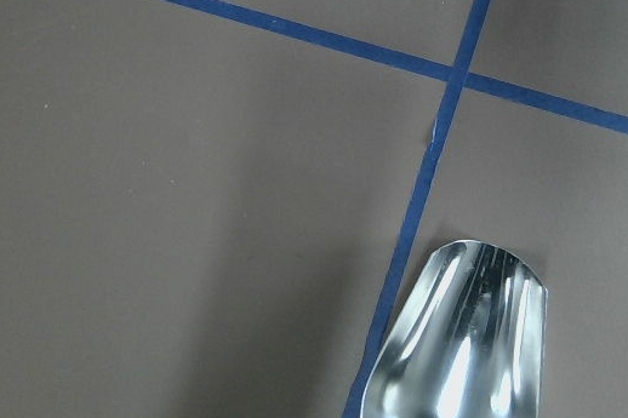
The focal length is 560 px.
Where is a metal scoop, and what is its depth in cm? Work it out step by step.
Location: (451, 395)
Opposite edges: (381, 351), (541, 363)
Apparent size = sqrt((541 - 381)^2 + (363 - 351)^2) = 160 px
True size: about 9.3 cm
Depth = focal length * true size / apparent size = 560 * 9.3 / 160 = 32.5 cm
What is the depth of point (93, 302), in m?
0.375
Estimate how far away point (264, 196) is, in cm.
36.3
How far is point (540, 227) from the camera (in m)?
0.345
